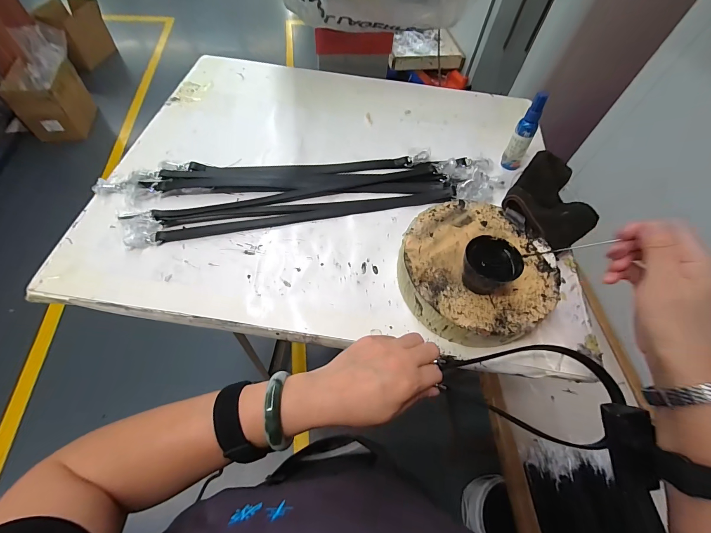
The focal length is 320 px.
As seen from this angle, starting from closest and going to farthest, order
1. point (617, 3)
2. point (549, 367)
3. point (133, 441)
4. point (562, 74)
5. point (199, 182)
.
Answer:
1. point (133, 441)
2. point (549, 367)
3. point (199, 182)
4. point (617, 3)
5. point (562, 74)

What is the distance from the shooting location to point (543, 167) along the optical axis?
468 mm

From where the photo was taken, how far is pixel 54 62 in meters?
1.678

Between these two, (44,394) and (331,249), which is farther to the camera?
(44,394)

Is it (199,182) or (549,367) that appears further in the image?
(199,182)

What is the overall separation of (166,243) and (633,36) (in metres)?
1.333

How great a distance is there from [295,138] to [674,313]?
22.89 inches

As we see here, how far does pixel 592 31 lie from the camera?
1.005 m

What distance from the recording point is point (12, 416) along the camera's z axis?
114.6 cm

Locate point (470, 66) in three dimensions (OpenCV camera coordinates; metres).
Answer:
(0.559, -0.978, 1.547)

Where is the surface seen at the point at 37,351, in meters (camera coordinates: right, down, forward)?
(-1.231, 0.328, 1.228)

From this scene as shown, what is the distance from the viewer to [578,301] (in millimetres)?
444

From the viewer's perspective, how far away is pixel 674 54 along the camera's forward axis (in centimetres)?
73.0

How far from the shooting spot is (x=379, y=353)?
295 millimetres

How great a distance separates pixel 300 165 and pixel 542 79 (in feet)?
3.746

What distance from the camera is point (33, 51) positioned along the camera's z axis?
1.639m

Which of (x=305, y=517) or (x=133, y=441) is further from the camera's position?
(x=133, y=441)

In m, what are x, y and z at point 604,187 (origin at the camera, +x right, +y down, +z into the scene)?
(0.718, -0.228, 0.914)

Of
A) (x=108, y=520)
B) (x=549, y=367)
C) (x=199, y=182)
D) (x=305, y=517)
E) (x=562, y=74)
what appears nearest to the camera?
(x=305, y=517)

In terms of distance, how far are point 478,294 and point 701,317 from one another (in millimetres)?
183

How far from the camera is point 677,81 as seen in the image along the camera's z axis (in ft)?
2.378

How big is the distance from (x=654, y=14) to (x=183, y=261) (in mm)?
1321

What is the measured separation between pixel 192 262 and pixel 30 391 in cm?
133.0
